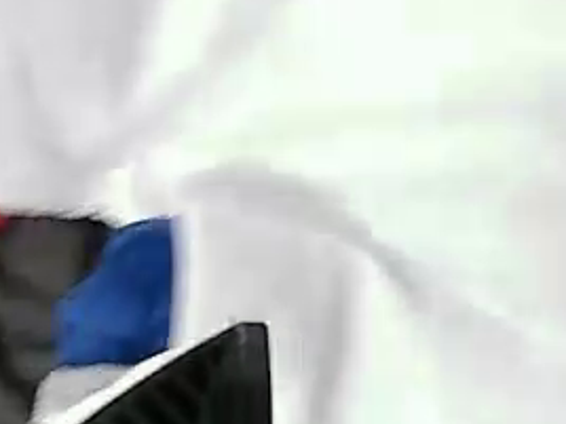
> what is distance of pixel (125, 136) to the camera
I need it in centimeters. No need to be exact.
28
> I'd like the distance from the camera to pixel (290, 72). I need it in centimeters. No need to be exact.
28
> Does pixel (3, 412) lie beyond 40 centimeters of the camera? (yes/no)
no
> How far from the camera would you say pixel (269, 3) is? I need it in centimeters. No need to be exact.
28
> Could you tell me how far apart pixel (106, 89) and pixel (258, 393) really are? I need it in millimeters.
176
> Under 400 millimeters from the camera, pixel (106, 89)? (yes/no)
yes
